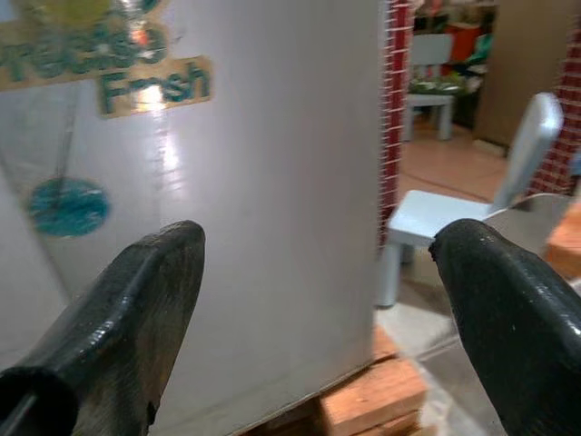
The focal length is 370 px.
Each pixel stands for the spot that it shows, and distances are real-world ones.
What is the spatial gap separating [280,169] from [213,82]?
132 mm

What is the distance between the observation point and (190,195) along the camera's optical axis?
41.2 centimetres

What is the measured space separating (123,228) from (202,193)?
92 mm

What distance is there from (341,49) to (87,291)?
42.4 cm

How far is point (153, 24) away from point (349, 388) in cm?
67.6

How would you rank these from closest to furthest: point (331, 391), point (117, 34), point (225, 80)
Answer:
1. point (117, 34)
2. point (225, 80)
3. point (331, 391)

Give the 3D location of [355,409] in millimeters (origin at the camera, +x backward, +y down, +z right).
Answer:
(-675, 361, 118)

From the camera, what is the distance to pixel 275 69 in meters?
0.395

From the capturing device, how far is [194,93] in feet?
1.201

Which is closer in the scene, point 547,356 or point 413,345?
point 547,356

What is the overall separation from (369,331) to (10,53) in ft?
2.097

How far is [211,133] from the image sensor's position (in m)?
0.392

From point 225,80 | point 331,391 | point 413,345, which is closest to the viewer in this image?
point 225,80

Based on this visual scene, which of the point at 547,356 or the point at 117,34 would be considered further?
the point at 117,34

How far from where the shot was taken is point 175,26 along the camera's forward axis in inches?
13.10

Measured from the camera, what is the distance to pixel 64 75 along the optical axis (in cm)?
31.5

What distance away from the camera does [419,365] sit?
93.2 centimetres

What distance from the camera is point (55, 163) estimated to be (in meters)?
0.342

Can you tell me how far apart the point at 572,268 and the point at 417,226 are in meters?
0.396

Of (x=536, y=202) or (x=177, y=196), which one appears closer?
(x=177, y=196)

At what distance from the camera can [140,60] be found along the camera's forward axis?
1.091ft

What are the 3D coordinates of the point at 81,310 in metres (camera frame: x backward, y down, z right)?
(-0.061, 0.016, -0.035)

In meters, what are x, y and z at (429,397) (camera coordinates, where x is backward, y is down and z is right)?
(-0.865, 0.436, 0.329)
